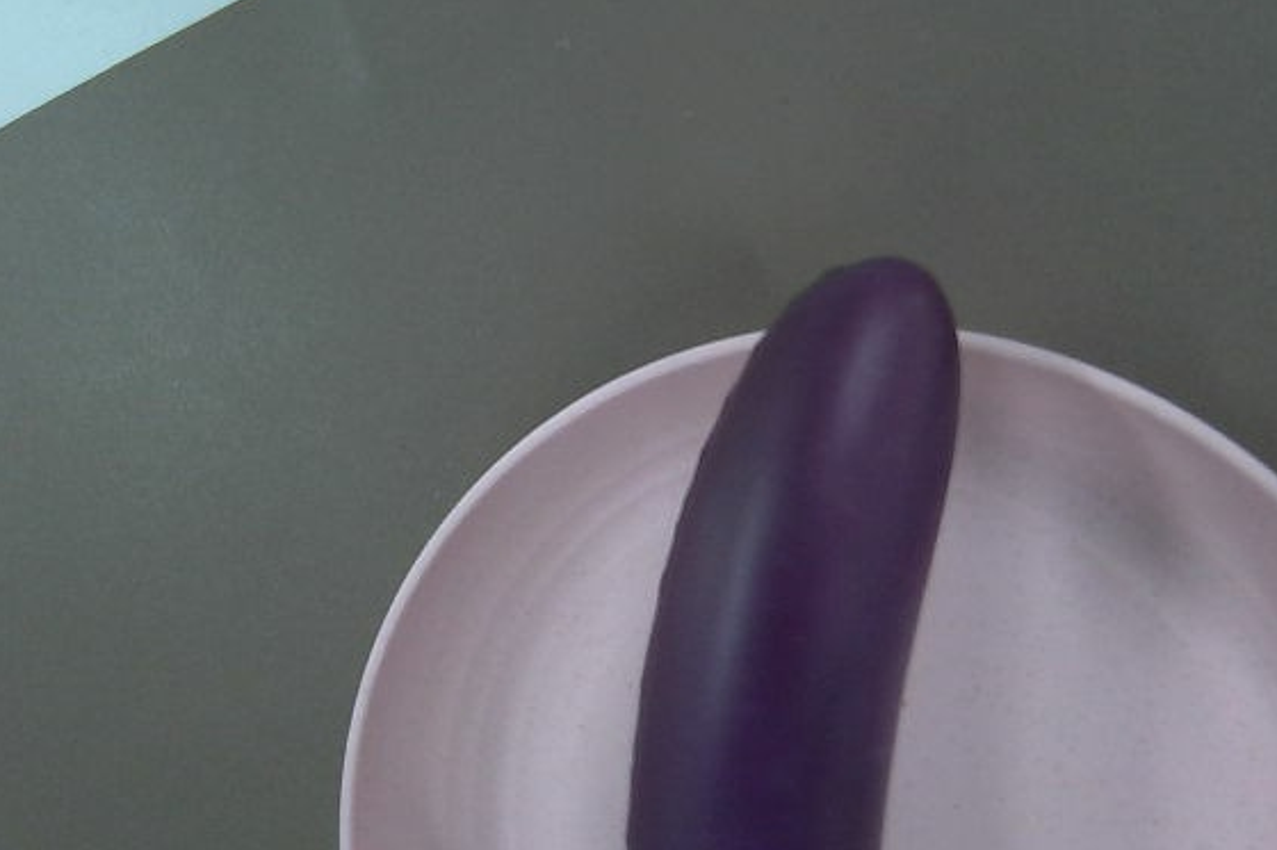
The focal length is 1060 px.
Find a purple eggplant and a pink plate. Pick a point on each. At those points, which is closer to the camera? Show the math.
Purple eggplant: pixel (792, 582), depth ≈ 14.9 cm
Pink plate: pixel (1132, 814), depth ≈ 18.8 cm
Compare the depths: 14.9 < 18.8
Closer to the camera: purple eggplant
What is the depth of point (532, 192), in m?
0.228
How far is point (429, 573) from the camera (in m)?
0.207
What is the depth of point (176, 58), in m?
0.252
